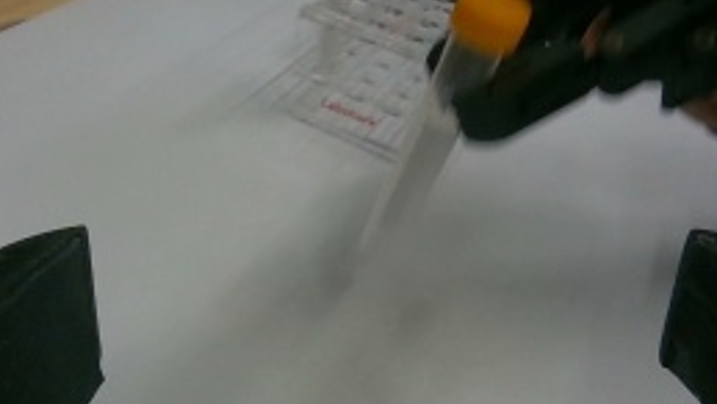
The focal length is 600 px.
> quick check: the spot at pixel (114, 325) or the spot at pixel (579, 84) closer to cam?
the spot at pixel (579, 84)
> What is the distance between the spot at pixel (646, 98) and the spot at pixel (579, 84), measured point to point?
Best guess: 35.4 centimetres.
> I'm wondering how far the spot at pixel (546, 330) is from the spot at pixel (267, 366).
Approximately 13.9 centimetres.
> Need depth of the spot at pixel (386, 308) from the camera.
That's 28.9 centimetres.
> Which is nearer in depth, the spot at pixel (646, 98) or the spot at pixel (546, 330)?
The spot at pixel (546, 330) is nearer the lens.
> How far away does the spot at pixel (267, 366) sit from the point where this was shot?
Roughly 25.3 centimetres from the viewpoint.
